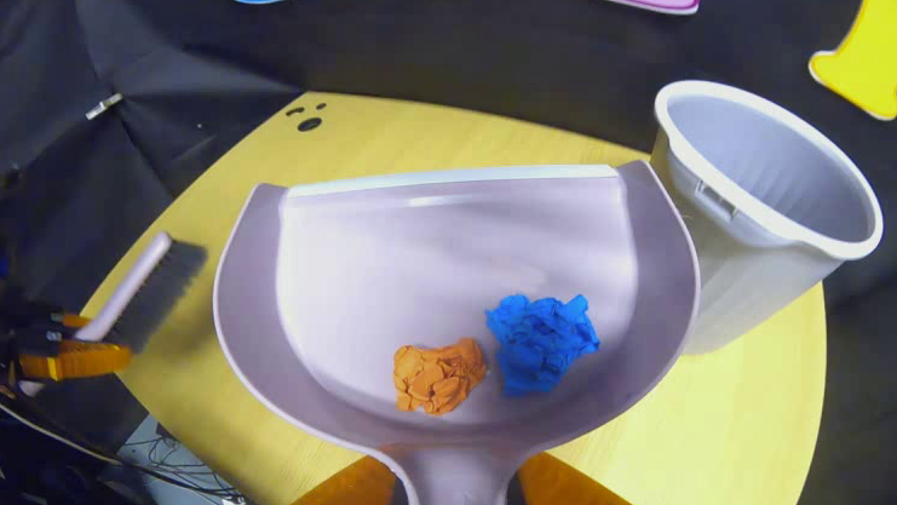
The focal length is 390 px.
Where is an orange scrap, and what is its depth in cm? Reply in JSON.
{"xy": [438, 373], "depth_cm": 14.2}
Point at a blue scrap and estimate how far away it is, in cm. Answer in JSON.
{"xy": [541, 328], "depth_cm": 14.6}
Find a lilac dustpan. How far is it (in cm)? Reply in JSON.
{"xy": [369, 268], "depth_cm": 16.1}
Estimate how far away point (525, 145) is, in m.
0.562
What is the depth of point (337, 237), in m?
0.166
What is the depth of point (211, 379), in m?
0.376
